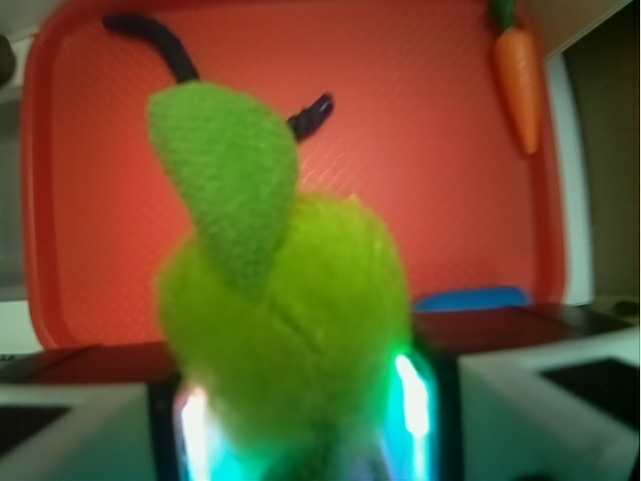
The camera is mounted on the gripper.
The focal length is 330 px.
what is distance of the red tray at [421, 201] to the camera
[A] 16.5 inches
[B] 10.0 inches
B
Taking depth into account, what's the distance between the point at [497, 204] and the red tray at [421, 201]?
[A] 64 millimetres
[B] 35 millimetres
A
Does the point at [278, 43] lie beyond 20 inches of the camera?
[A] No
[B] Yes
A
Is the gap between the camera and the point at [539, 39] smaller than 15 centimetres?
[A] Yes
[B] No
B
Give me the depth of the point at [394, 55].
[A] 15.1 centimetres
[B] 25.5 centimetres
B
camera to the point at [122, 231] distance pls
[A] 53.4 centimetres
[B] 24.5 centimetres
B
